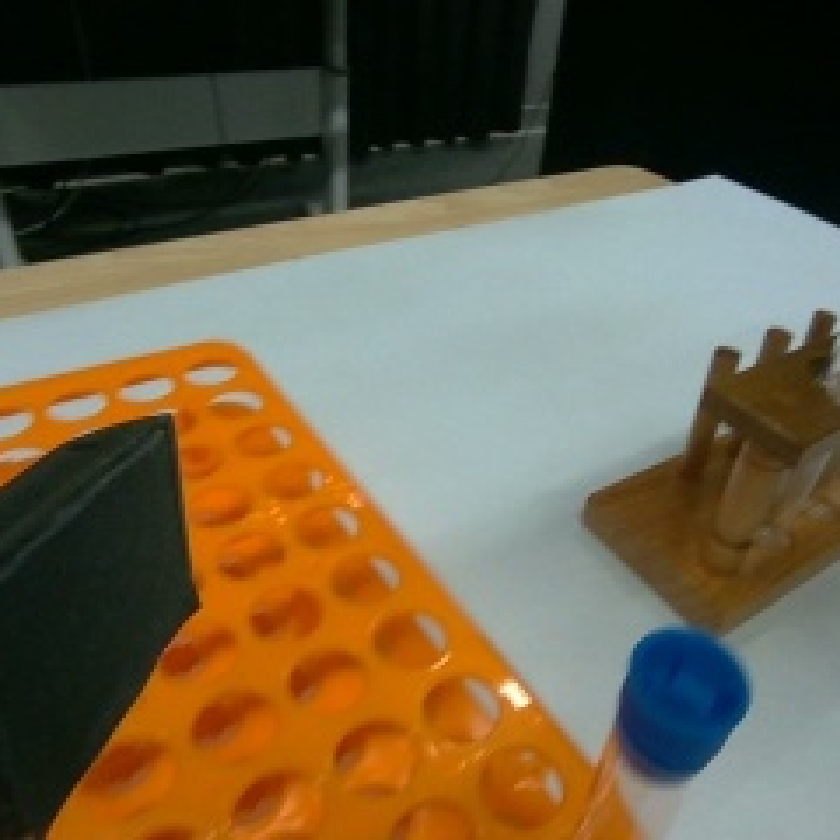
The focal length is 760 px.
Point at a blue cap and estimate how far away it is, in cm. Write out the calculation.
Location: (687, 691)
Edges: (661, 776), (703, 636)
Size in the image = √((703 − 661)² + (776 − 636)²) = 146 px
Physical size ≈ 2.0 cm
Depth = focal length × physical size / size in the image = 760 × 2.0 / 146 = 10.4 cm
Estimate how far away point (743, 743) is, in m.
0.228
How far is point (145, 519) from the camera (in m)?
0.078
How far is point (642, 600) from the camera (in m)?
0.269
